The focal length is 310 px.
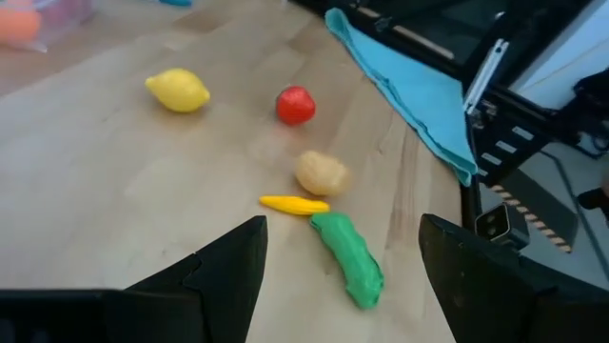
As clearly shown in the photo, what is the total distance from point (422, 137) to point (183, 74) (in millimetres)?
340

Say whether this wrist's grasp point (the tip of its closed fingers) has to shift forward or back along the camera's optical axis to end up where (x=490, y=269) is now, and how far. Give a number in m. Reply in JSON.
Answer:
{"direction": "back", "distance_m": 0.041}

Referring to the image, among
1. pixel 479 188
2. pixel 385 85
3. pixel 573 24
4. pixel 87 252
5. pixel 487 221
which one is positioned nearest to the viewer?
pixel 87 252

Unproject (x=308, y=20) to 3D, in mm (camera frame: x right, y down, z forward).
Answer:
(2, -300, 598)

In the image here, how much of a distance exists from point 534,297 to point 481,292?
12 mm

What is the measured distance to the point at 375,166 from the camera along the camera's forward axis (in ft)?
1.269

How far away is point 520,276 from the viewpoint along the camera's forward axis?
0.063 m

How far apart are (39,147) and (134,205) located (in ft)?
0.304

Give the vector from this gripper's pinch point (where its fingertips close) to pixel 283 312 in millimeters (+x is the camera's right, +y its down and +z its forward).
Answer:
(-29, 86, 124)

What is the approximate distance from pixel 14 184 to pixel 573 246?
266.4 centimetres

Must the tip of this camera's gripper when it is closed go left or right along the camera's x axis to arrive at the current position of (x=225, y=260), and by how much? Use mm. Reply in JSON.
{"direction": "left", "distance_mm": 29}

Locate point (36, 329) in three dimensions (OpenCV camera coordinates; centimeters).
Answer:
(-3.2, 1.8, 3.6)

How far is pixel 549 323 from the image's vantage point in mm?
49

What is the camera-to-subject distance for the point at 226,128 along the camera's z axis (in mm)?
338

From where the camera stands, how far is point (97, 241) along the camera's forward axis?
21.9 cm

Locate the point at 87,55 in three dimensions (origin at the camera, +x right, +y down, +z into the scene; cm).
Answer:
(-24.0, -13.0, 33.2)

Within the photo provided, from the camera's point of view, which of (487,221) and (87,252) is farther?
(487,221)

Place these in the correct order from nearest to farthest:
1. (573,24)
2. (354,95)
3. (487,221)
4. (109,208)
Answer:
(109,208)
(487,221)
(354,95)
(573,24)

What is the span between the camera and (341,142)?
393 mm

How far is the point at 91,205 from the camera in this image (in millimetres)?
234

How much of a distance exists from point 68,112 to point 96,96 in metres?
0.033

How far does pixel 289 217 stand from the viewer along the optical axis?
291mm

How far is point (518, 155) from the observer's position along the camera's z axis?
700mm

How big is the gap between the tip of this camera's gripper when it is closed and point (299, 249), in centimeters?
17.1

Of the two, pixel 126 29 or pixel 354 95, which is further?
pixel 354 95

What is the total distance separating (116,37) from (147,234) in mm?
273
